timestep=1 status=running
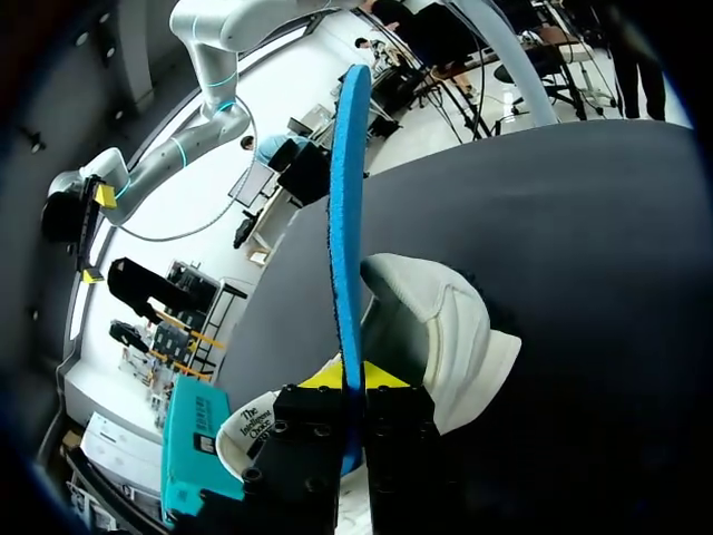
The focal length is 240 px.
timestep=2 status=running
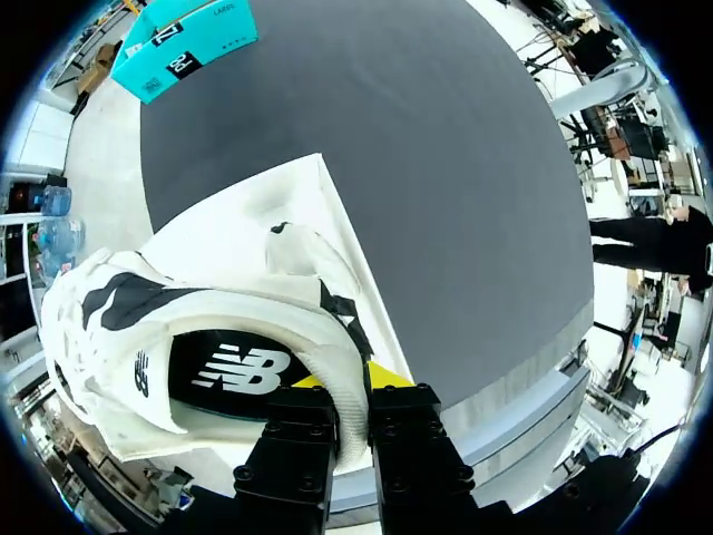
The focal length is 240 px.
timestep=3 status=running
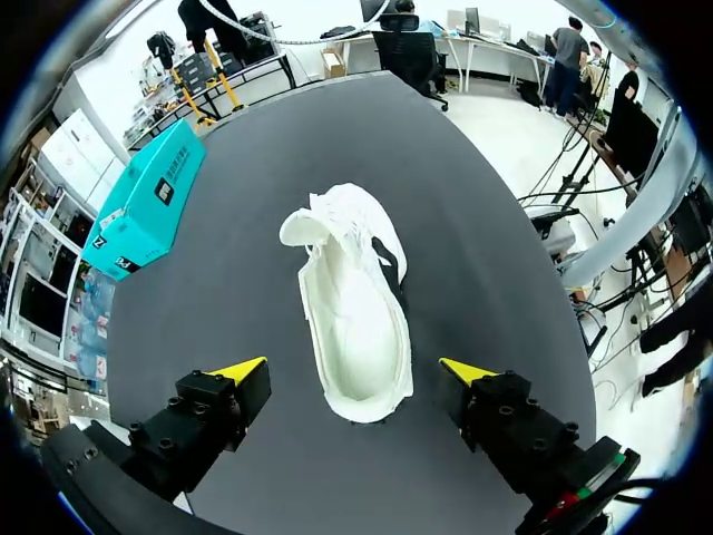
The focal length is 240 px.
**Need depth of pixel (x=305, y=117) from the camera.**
53.3 cm.

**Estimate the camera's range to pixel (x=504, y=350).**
23.3 cm.

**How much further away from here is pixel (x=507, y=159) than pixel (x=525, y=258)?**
111.4 cm.

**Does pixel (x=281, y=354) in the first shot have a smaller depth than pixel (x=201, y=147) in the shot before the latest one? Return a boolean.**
False

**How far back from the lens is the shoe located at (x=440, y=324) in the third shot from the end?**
10.7 cm.

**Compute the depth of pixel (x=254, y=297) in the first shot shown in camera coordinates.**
76.5 cm.

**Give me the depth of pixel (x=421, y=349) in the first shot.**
12.1 cm.

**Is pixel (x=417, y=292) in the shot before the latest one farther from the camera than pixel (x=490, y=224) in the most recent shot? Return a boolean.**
True

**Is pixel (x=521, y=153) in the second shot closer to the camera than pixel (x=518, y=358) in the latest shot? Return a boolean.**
False

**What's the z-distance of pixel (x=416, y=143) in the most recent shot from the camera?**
41.1 cm.

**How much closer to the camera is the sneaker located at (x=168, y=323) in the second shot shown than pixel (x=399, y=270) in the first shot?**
5.0 cm.

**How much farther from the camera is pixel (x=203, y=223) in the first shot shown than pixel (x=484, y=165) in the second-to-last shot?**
207.8 cm.

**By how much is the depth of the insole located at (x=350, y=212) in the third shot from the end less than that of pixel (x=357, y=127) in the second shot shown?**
24.5 cm.

